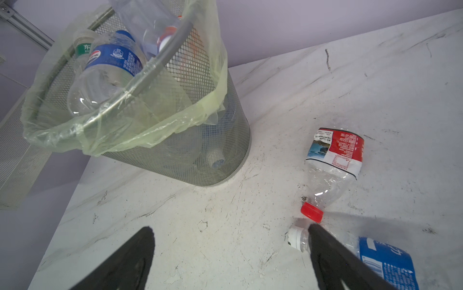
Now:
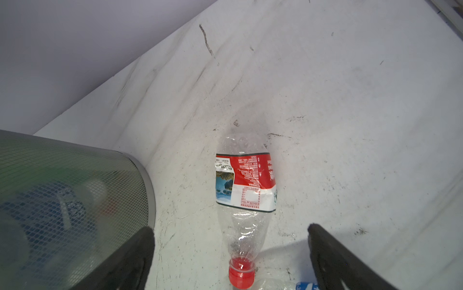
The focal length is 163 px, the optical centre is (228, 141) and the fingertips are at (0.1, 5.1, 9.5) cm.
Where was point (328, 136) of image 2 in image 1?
[418, 152]
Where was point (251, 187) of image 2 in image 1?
[343, 156]
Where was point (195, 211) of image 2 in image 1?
[280, 165]
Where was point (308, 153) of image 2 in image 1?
[395, 158]
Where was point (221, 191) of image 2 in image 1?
[315, 152]
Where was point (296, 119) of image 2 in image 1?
[391, 132]
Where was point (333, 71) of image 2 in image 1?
[439, 109]
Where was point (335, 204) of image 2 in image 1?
[410, 203]
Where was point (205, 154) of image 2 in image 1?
[301, 131]
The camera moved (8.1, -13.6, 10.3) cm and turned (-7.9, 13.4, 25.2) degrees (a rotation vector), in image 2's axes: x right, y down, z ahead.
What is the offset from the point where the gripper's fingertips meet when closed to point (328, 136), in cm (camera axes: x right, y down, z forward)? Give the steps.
In image 1: (418, 152)
Lens distortion: small
Without the rotation = (418, 152) rotated by (7.9, -13.4, -25.2) degrees = (336, 69)
Shift in y = 69 - 136 = -67 px
Pixels from centre = 69 - 141 = -72 px
Depth = (focal length * move down - pixels from centre * move ahead) / shift = (163 * (-13.6) - (-72) * 10.3) / (-67) = (-2216.8 - (-741.6)) / (-67) = -1475.2 / (-67) = 22.0 cm
Right of the camera = (x - centre x) * depth / focal length = (328 - 228) * 22.0 / 163 = 13.5 cm
Down from the camera = (y - centre y) * depth / focal length = (136 - 141) * 22.0 / 163 = -0.7 cm
From the fingertips = (right, down, depth) - fingertips = (13.5, -0.7, 22.0) - (0.1, 5.1, 9.5) = (13.4, -5.8, 12.5) cm
If I closed now, would that point be between the fingertips? no
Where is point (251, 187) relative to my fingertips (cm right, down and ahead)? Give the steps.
In image 1: (343, 156)
Lens distortion: small
Without the rotation = (343, 156) rotated by (7.9, -13.4, -25.2) degrees = (287, 96)
Shift in y = 96 - 187 = -91 px
Pixels from centre = 96 - 141 = -45 px
Depth = (focal length * move down - pixels from centre * move ahead) / shift = (163 * (-13.6) - (-45) * 10.3) / (-91) = (-2216.8 - (-463.5)) / (-91) = -1753.3 / (-91) = 19.3 cm
Right of the camera ≈ 2.7 cm
Down from the camera ≈ 5.1 cm
From the fingertips = (right, down, depth) - fingertips = (2.7, 5.1, 19.3) - (0.1, 5.1, 9.5) = (2.6, 0.0, 9.8) cm
If I closed now, would that point be between the fingertips? no
